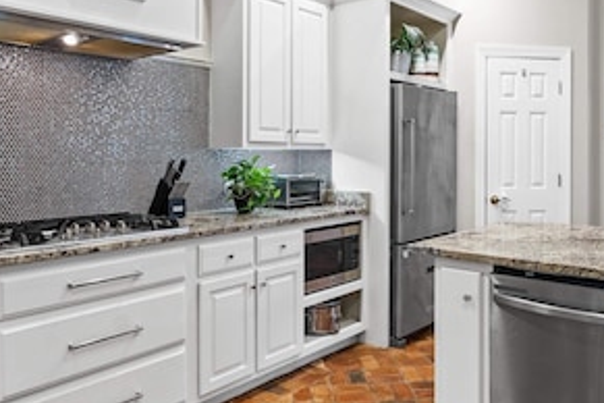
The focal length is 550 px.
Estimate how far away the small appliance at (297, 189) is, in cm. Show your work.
Edge pixels: (274, 189), (324, 190)
Actual span ≈ 32.1 cm
Apparent span = √((324 - 274)² + (190 - 189)²) = 50 px
Distance from the camera = focal length × actual span / apparent span = 550 × 32.1 / 50 = 353.1 cm
